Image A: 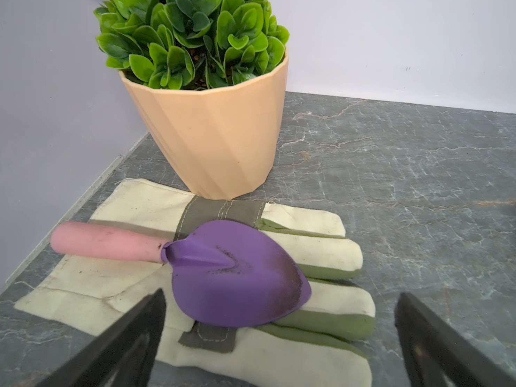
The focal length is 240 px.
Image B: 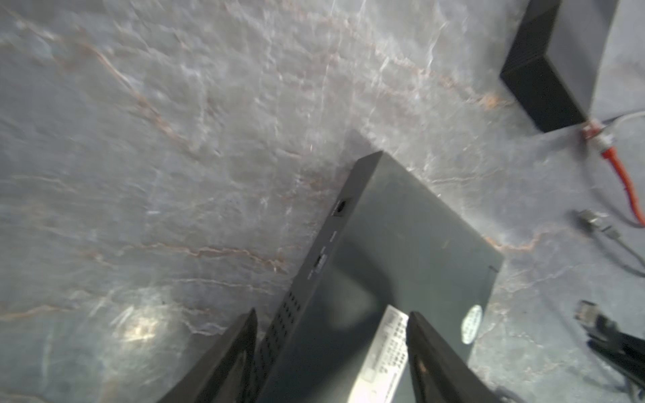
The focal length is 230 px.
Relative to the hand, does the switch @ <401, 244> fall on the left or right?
right

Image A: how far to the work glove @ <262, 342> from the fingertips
around 8.2cm

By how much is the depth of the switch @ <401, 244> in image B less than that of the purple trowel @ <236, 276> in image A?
6.4cm

